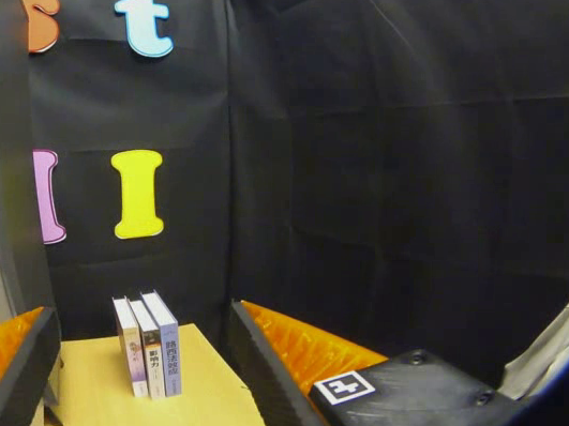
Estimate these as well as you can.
Looking at the surface at (373, 21) and the surface at (28, 146), the camera sits closer to the surface at (28, 146).
The camera's distance to the surface at (238, 406) comes out to 0.615m.
distance from the surface at (352, 287) to the surface at (238, 406) is roughly 0.398m
